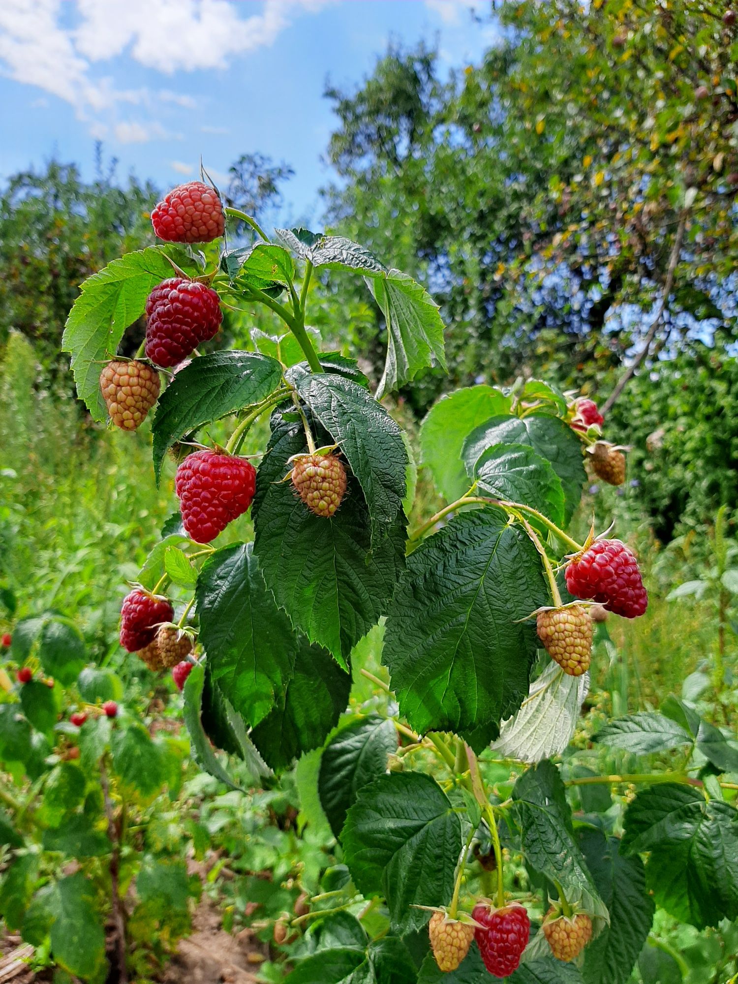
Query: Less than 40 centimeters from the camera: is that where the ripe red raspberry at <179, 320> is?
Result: yes
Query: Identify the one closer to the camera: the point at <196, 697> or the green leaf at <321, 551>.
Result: the green leaf at <321, 551>
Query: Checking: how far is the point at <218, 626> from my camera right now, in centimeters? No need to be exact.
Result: 26 centimeters
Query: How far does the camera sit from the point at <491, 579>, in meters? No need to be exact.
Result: 0.26 meters
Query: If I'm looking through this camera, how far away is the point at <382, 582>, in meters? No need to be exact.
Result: 0.25 meters
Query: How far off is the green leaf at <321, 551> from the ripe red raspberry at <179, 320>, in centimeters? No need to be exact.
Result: 7 centimeters
